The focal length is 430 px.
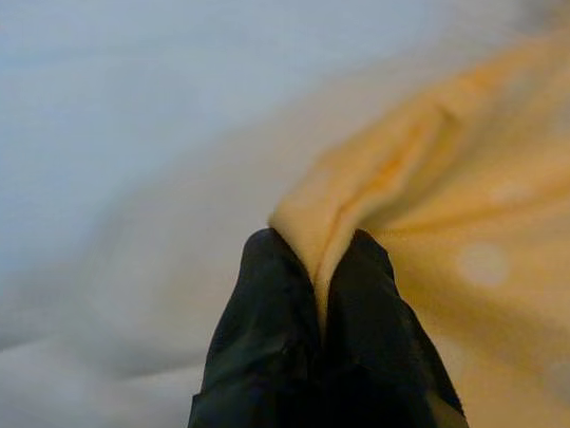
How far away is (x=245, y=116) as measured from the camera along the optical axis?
164 mm

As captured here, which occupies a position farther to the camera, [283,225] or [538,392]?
[538,392]

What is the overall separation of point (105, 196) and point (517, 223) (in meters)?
0.127

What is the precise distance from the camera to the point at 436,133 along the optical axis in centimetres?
10.7

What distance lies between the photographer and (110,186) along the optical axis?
0.148 m

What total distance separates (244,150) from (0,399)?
0.124m

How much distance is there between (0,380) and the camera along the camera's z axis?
14.7cm

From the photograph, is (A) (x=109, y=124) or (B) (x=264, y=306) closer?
(B) (x=264, y=306)

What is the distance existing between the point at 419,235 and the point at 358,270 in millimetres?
38

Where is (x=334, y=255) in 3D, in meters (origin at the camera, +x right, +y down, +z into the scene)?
(0.008, 0.007, 0.074)

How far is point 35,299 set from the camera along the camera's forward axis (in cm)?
14.2

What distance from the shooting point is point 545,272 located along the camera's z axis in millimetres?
107

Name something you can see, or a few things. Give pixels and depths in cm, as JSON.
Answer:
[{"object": "yellow blanket", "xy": [485, 223], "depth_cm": 10.7}]

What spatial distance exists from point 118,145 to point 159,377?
83mm

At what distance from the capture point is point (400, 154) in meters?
0.101

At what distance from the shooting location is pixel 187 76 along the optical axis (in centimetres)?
16.5

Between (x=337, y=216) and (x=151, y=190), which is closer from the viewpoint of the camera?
(x=337, y=216)

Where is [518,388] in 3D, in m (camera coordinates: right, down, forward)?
(0.055, 0.041, 0.103)
